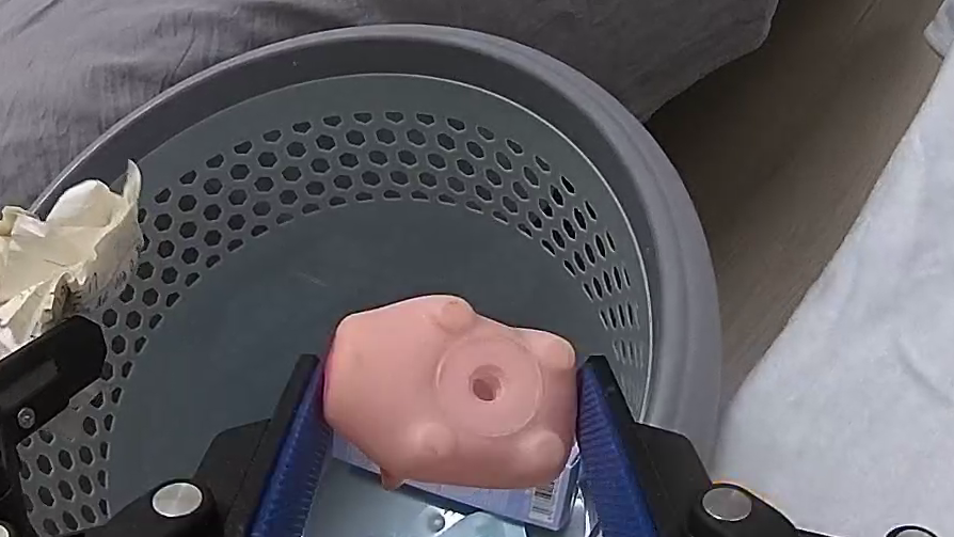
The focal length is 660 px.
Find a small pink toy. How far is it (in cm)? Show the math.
Pixel: (450, 396)
Opposite edges: (325, 390), (575, 392)
Size in pixels = sqrt((575 - 325)**2 + (392 - 390)**2) = 250 px
Physical size ~ 4.2 cm
Distance = focal length * physical size / size in pixels = 660 * 4.2 / 250 = 11.1 cm
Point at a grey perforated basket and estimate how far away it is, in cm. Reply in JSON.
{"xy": [320, 179], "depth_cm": 30.5}
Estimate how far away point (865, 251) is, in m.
0.163
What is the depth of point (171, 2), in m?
0.312
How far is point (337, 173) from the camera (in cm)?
30.3
